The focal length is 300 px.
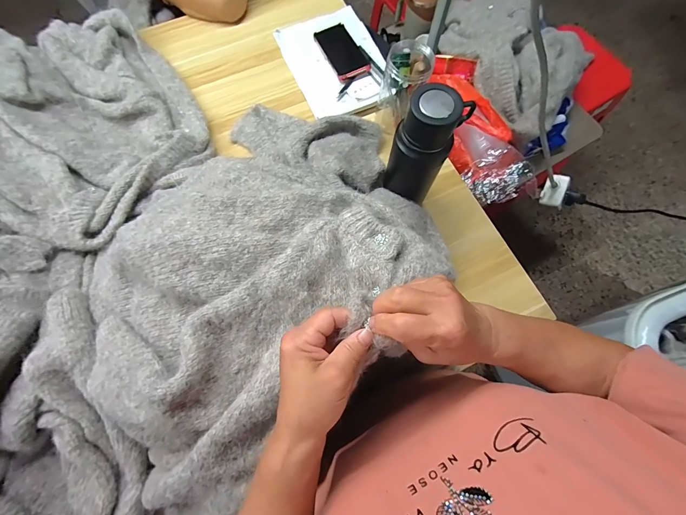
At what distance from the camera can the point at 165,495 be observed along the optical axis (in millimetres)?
342

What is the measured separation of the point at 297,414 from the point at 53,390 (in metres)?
0.380

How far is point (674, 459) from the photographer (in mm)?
183

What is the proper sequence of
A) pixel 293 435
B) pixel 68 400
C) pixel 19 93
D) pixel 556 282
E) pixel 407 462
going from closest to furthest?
pixel 293 435, pixel 407 462, pixel 68 400, pixel 19 93, pixel 556 282

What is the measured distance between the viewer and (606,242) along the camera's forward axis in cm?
128.1

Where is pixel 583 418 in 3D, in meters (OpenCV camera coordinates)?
(0.187, 0.126, 0.235)

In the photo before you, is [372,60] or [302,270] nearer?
[302,270]

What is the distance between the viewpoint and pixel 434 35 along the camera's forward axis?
50.9 centimetres

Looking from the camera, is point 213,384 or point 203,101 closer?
point 213,384

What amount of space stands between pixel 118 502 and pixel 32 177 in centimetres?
52.2

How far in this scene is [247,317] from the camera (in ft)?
1.071

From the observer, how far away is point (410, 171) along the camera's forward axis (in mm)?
458

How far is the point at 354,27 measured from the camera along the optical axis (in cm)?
71.7

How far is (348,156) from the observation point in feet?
1.692

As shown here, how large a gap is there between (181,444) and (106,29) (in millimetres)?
831

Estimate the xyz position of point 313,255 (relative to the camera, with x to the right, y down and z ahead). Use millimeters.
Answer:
(-31, -3, 319)

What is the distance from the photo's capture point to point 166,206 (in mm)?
417

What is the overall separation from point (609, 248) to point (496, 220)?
0.485 m

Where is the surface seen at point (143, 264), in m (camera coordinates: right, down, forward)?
(-0.240, 0.008, 0.365)

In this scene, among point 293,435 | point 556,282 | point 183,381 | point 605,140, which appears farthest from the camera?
point 605,140

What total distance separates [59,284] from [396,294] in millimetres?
547

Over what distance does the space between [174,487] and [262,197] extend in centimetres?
34.4

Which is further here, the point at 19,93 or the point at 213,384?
the point at 19,93
